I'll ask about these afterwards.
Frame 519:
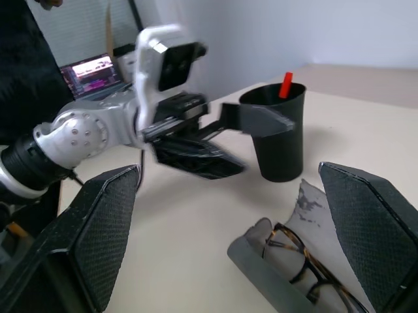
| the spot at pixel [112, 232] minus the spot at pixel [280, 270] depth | -5.5 in. |
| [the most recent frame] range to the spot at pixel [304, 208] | 11.1 in. |
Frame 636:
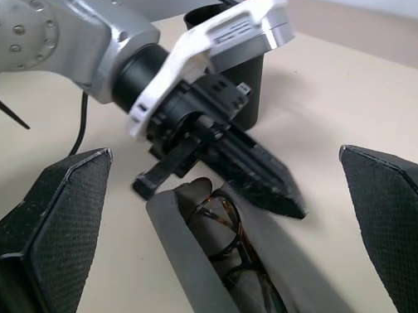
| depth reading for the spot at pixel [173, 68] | 6.8 in. |
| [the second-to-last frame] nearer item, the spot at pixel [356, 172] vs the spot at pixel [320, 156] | The spot at pixel [356, 172]. |
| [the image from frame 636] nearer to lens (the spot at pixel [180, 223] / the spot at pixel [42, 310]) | The spot at pixel [42, 310]. |
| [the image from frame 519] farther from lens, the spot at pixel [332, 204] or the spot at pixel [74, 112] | The spot at pixel [74, 112]. |
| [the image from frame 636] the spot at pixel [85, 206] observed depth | 3.1 in. |
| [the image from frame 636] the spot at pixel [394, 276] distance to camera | 3.1 in. |
